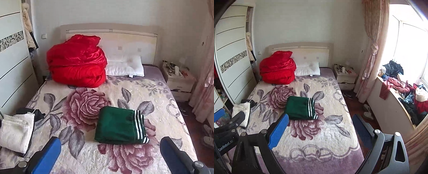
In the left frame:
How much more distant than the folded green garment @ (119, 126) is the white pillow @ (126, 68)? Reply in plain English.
Close to 0.716m.
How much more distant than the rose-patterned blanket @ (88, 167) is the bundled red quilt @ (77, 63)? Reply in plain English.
Close to 0.568m.
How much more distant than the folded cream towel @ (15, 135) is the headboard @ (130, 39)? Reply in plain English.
Close to 0.985m.
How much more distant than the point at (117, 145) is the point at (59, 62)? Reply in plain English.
Close to 0.423m.
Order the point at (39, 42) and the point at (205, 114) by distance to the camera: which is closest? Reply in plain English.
The point at (205, 114) is closer.
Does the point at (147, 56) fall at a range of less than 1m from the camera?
Nope.
